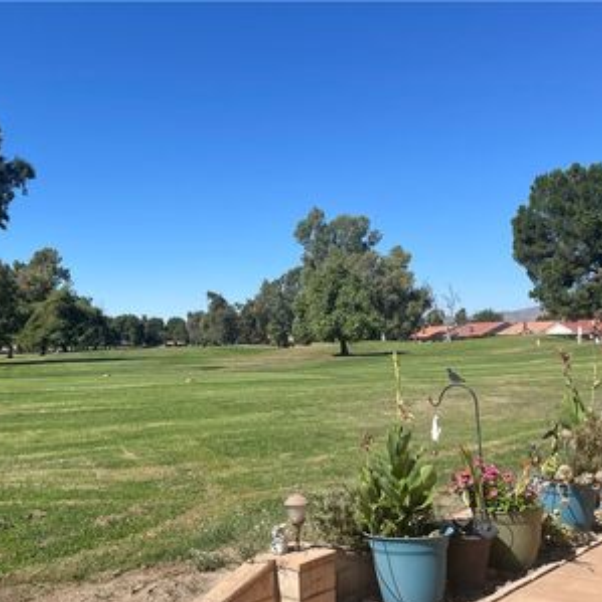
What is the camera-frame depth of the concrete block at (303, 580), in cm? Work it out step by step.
Edges: (278, 585), (336, 581)
Physical size parallel to the image plane ≈ 34.8 cm
Apparent size = sqrt((336 - 278)^2 + (585 - 581)^2) = 58 px
Focal length ≈ 740 px
Depth = focal length * physical size / apparent size = 740 * 34.8 / 58 = 444.0 cm
